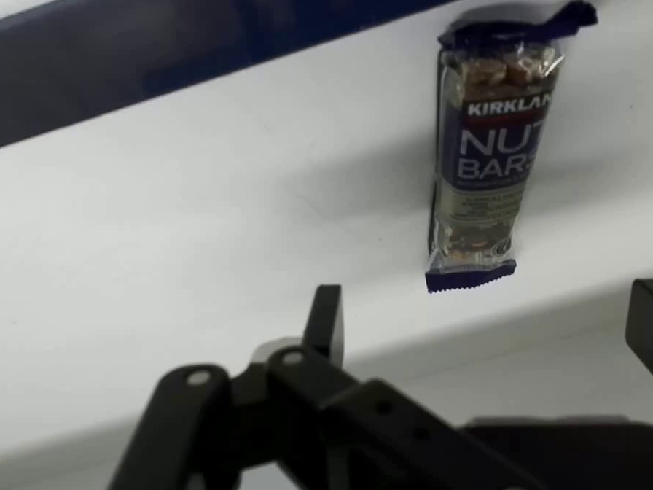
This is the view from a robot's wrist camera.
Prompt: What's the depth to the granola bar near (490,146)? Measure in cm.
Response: 17.2 cm

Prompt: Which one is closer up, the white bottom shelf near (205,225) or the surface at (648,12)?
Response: the surface at (648,12)

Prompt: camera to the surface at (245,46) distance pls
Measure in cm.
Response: 15.9 cm

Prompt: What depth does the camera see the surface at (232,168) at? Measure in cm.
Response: 19.1 cm

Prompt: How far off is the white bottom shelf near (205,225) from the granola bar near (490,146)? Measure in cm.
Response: 11.3 cm

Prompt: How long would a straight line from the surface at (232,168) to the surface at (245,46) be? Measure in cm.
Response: 4.6 cm

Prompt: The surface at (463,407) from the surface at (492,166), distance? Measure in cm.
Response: 24.8 cm

